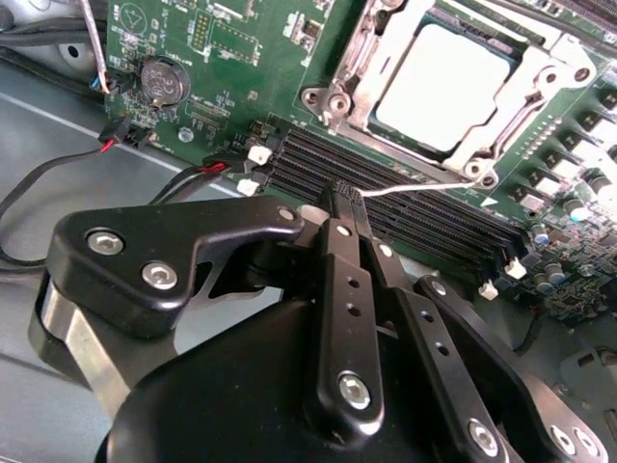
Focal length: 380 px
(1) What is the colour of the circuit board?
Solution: The circuit board is green.
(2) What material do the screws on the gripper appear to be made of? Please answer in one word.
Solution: Metal
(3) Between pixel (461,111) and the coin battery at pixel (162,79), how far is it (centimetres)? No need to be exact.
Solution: 13 cm
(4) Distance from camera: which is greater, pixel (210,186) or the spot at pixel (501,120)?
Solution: pixel (210,186)
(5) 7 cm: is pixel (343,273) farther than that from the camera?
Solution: yes
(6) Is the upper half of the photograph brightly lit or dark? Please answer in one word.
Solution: Bright
